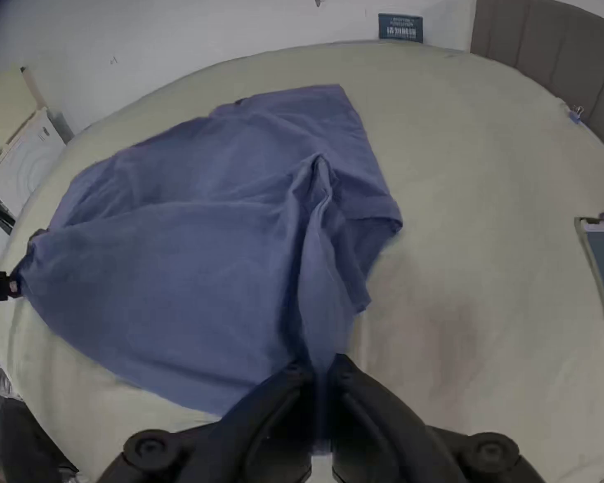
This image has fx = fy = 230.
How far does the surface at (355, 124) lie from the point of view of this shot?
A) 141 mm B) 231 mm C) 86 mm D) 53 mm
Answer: B)
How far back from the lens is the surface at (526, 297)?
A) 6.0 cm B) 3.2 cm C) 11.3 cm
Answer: C)
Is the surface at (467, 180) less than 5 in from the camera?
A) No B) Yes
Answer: A)
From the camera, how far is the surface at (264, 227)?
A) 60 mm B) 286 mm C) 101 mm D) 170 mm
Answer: D)
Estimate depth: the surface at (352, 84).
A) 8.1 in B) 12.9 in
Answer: B)
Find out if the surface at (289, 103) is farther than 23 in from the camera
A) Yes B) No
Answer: B)
